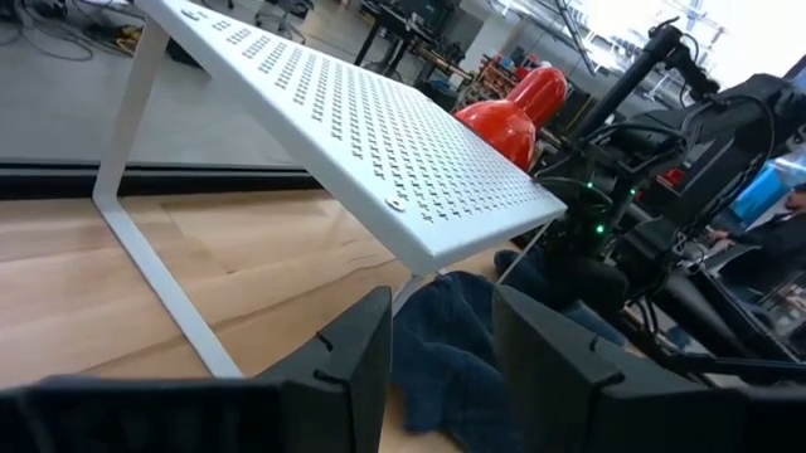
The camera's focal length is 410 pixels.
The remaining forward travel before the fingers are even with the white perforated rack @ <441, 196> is 110 millimeters.
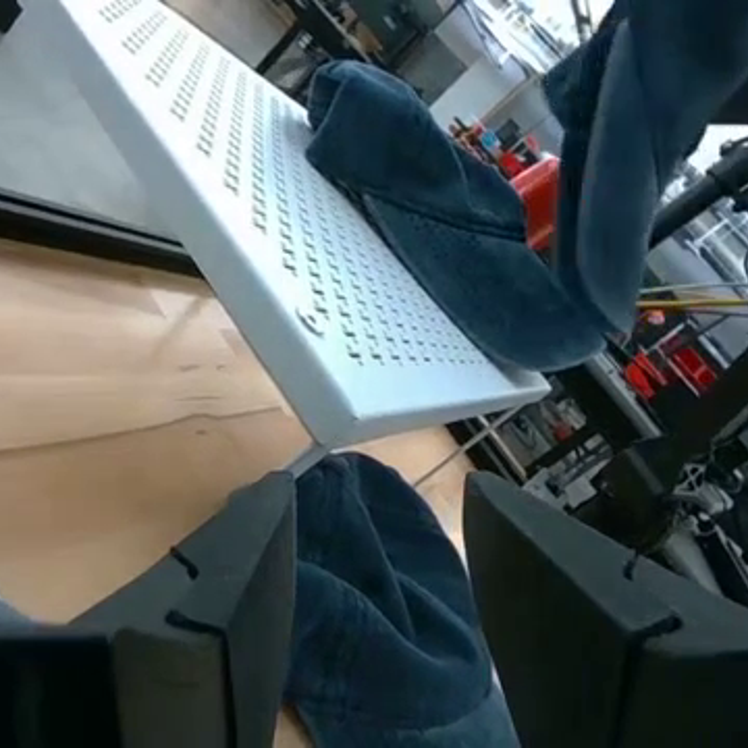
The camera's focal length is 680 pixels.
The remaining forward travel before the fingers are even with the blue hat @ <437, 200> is 237 millimeters.
